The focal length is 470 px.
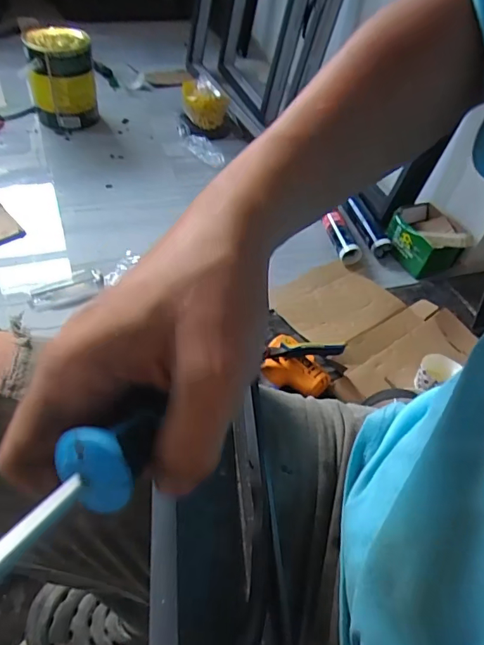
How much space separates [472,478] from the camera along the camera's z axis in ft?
0.648

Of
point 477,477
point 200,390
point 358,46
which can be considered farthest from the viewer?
point 358,46

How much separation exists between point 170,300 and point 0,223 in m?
1.012

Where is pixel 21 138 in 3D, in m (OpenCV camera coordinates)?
(-0.592, -0.492, 1.253)

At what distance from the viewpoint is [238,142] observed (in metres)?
1.345

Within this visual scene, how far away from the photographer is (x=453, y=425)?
0.734ft

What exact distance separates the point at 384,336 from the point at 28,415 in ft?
2.643

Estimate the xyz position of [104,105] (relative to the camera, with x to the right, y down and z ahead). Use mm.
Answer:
(-408, -646, 1391)

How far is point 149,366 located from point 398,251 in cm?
97.9

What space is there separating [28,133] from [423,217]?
1.057 m

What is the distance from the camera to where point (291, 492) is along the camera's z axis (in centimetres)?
29.6

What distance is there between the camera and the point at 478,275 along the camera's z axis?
1.025 metres

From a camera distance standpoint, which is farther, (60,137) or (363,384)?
(60,137)

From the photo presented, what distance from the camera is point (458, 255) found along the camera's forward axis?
3.496 feet

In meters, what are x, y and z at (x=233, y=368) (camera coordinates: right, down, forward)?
(-0.003, 0.016, 0.156)

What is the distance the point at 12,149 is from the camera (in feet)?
3.983

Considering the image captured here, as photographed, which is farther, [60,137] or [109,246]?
[60,137]

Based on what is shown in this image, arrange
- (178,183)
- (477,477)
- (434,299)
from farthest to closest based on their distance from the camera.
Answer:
(178,183), (434,299), (477,477)

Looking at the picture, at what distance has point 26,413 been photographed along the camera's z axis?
159 millimetres

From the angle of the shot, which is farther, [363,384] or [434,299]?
[434,299]

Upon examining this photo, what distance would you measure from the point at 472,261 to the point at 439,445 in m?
0.963

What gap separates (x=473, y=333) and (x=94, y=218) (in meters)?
0.835

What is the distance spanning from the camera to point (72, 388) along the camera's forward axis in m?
0.157
